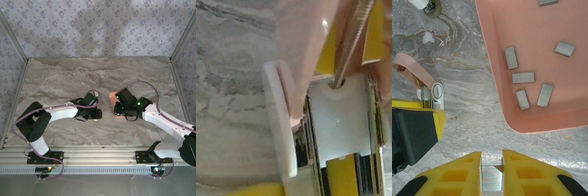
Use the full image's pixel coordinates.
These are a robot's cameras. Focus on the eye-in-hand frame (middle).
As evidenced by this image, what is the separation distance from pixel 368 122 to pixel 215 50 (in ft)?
0.132

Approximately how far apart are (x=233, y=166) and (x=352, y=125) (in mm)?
36

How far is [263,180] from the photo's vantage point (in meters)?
0.101

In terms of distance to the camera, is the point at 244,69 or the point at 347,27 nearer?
the point at 347,27

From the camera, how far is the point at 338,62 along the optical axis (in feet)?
0.226

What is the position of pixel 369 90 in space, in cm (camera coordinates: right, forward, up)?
(1.6, 7.6, 0.2)

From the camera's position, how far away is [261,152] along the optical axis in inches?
3.88

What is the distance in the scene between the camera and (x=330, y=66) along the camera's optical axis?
0.070 m

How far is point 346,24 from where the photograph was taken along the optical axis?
6.2cm

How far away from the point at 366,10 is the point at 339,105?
0.025 metres

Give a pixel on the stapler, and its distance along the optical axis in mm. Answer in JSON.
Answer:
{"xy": [337, 151], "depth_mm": 80}

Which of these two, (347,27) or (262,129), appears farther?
(262,129)

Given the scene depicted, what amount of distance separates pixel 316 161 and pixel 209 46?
37 millimetres

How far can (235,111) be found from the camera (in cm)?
9.4

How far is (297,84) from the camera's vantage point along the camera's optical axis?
0.064m

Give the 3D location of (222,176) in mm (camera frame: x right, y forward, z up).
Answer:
(-18, 98, -20)

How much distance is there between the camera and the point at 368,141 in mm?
80
